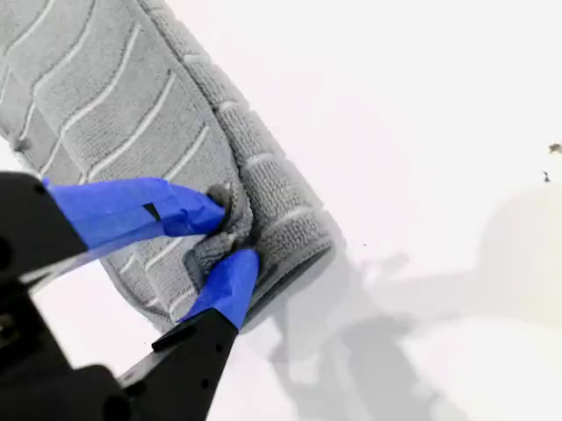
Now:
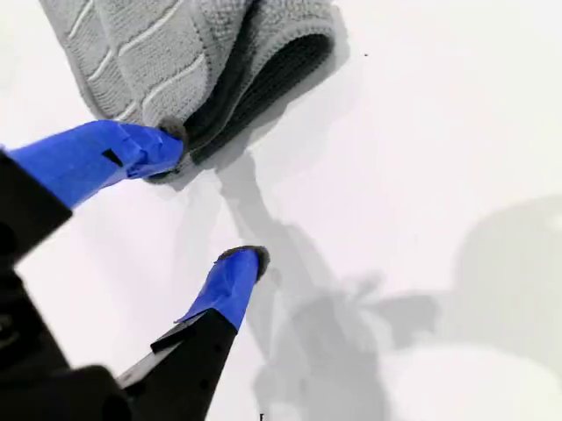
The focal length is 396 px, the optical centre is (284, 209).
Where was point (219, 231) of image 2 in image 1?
[253, 377]
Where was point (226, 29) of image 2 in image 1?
moved
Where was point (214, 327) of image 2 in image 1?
on the gripper
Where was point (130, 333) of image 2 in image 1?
out of view
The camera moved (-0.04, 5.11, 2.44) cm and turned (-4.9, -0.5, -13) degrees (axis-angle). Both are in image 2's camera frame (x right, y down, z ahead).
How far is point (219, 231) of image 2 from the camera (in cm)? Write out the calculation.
Match in image 1: (253, 377)
Lens distortion: small
Corrected for the turn = (253, 377) rotated by (4.9, 0.5, 13) degrees = (225, 328)
Shift in y = 328 - 231 = 97 px
Pixels from centre = 328 - 209 = 119 px
Depth = (focal length × move down - pixels from centre × move ahead) / shift = (396 × 5.11 - 119 × 2.44) / 97 = (2023.56 - 290.36) / 97 = 1733.2 / 97 = 17.9 cm
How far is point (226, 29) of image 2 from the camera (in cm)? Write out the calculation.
Match in image 1: it moved, so can't triangulate
Estimated depth ≈ 13.2 cm
